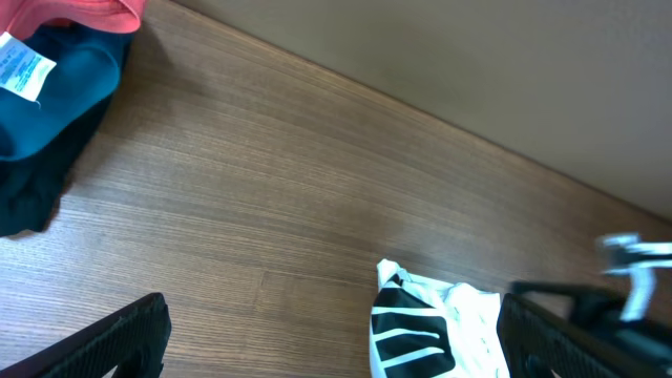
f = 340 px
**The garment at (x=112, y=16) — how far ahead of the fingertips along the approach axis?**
Moving straight along its axis, the tool tip reaches the level of the garment at (x=112, y=16) after 21.1 centimeters.

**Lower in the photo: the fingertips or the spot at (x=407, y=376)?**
The spot at (x=407, y=376) is lower in the photo.

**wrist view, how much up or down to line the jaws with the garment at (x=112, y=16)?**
The gripper's vertical error to the garment at (x=112, y=16), expressed in its own frame, is 7.8 centimeters up.

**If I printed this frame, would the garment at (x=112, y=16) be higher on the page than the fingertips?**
Yes.

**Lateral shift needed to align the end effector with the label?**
The arm's lateral step to align the jaws with the label is 22.1 centimeters to the left.

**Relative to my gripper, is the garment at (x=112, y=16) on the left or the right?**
The lateral correction needed for the garment at (x=112, y=16) is to the left.

